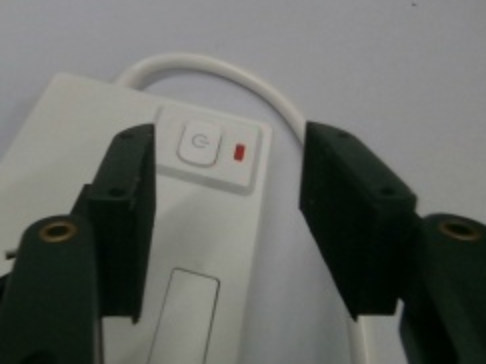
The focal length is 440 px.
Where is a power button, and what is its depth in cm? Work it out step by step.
Location: (203, 133)
Opposite edges: (183, 139), (217, 147)
Span in the image = √((217 - 183)² + (147 - 139)²) = 35 px
Actual span ≈ 1.2 cm
Distance from the camera = focal length × actual span / span in the image = 440 × 1.2 / 35 = 15.1 cm
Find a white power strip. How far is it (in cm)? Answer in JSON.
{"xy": [183, 341], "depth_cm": 11.2}
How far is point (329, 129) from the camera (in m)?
0.097
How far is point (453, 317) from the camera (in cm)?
5.5
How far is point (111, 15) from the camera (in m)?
0.224
